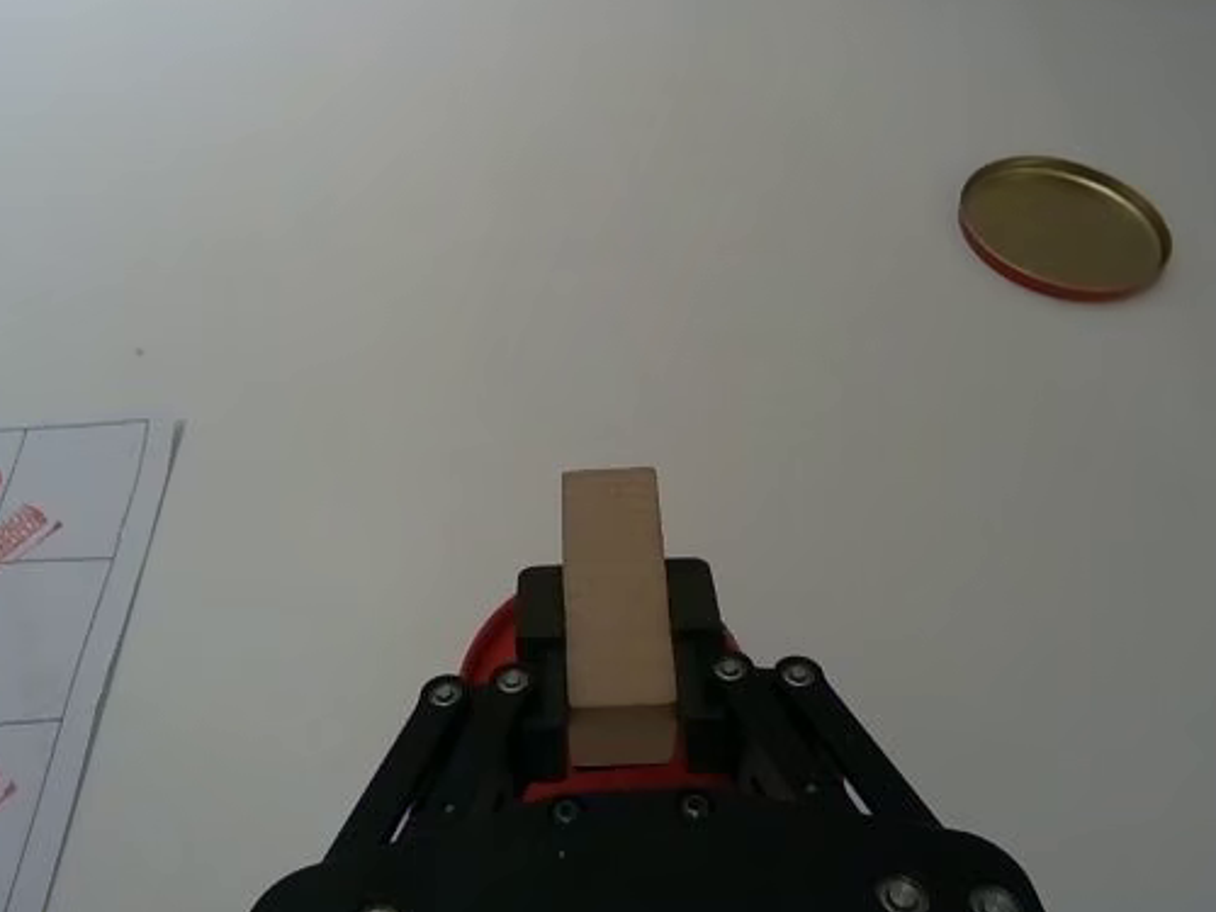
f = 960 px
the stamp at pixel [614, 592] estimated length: 50mm
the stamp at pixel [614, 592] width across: 18mm
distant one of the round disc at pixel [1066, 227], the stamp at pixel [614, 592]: The round disc
